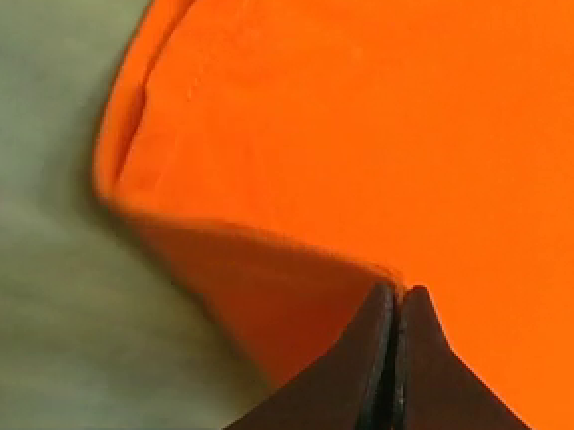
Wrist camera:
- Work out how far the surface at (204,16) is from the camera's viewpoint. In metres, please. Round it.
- ~0.22 metres
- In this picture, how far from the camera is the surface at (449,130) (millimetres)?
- ~262 millimetres
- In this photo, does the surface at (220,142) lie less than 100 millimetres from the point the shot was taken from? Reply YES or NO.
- NO
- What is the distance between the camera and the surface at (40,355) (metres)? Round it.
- ~0.20 metres
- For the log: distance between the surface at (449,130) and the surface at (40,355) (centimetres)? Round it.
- ~14 centimetres
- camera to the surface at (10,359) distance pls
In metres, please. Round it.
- ~0.20 metres
